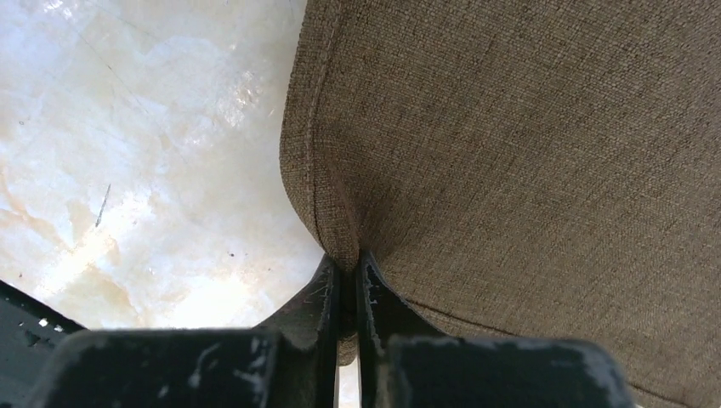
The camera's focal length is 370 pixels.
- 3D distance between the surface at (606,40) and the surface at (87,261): 20 cm.
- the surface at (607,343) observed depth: 17 cm.
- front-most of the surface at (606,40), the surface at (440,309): The surface at (606,40).
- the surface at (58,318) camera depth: 16 cm.
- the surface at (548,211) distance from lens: 14 cm.
